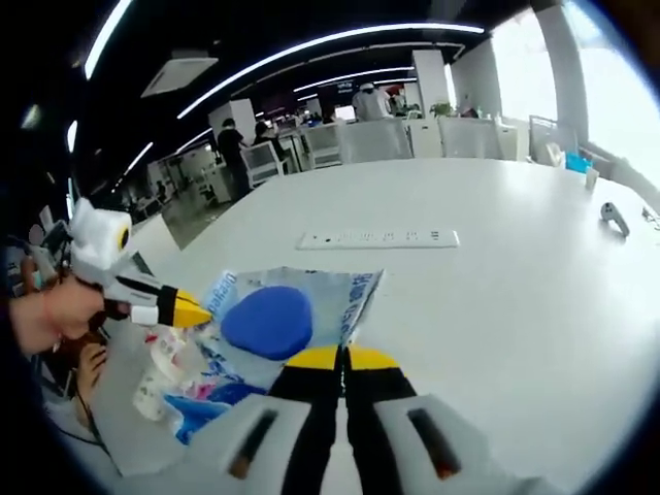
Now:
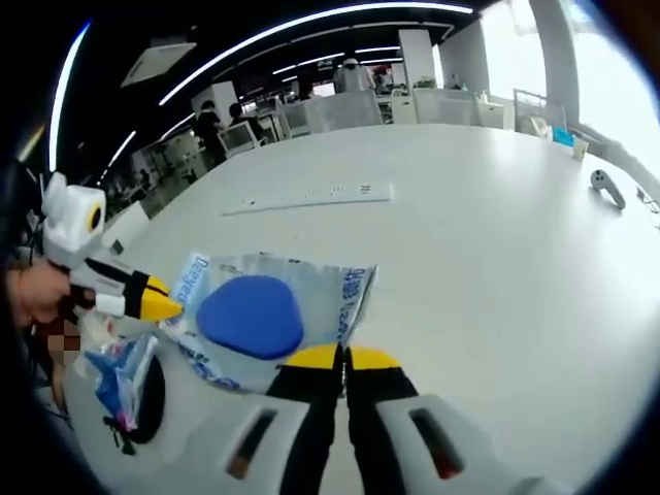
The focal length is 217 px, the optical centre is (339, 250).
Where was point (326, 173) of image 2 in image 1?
[390, 214]
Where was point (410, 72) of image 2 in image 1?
[425, 93]
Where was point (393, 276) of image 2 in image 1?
[475, 310]
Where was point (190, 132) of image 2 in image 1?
[206, 147]
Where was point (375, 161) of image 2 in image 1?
[430, 204]
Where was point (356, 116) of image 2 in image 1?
[384, 144]
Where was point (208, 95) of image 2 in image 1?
[227, 111]
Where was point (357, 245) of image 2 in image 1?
[444, 287]
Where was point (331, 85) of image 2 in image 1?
[351, 108]
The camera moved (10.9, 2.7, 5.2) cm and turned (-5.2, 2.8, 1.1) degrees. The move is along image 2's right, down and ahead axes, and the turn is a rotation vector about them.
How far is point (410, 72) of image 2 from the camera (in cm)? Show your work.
Same point in image 1: (425, 93)
Lens distortion: too large to triangulate
Depth ≈ 357.8 cm
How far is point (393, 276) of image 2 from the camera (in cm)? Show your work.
Same point in image 1: (475, 310)
Lens distortion: too large to triangulate
Depth ≈ 18.1 cm
